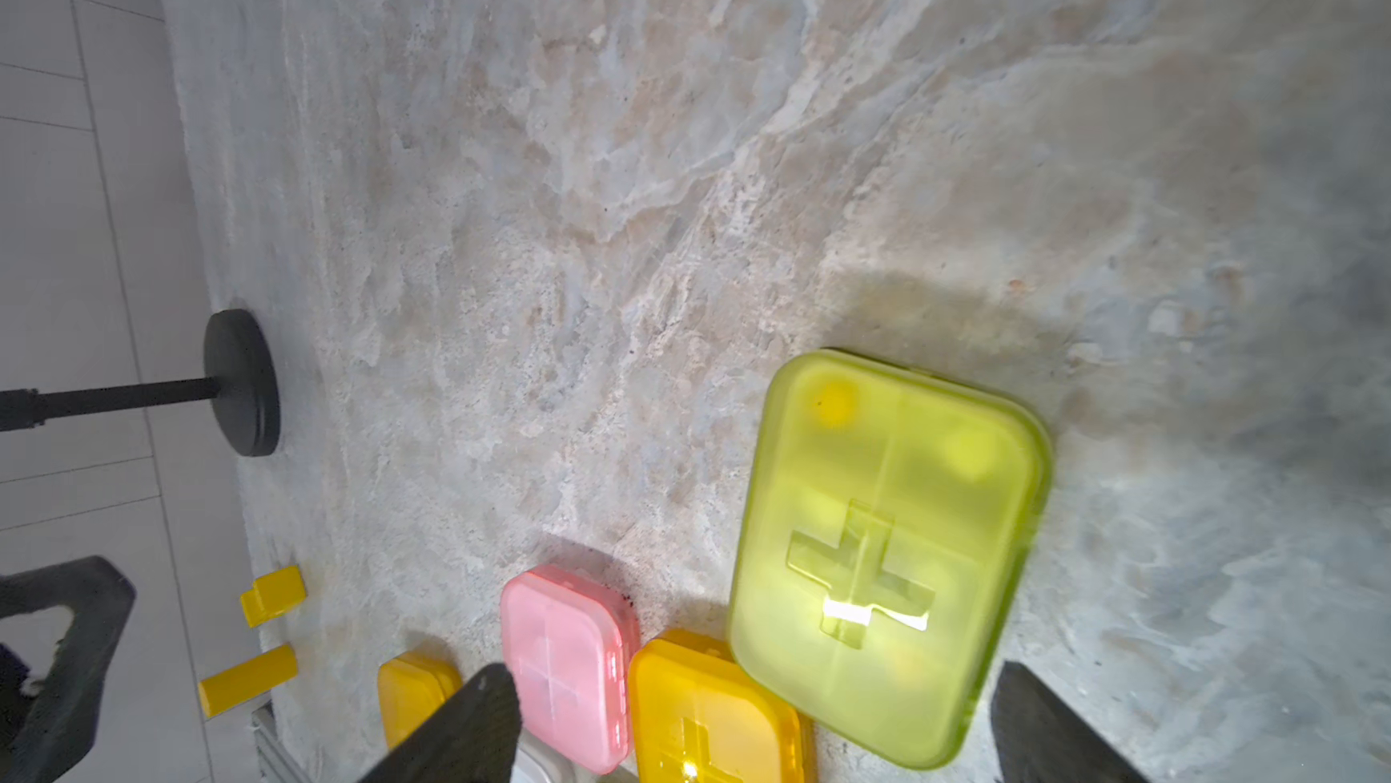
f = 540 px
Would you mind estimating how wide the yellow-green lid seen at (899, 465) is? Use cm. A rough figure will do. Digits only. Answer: 7
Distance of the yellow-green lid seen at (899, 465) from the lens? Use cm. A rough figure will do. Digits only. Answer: 14
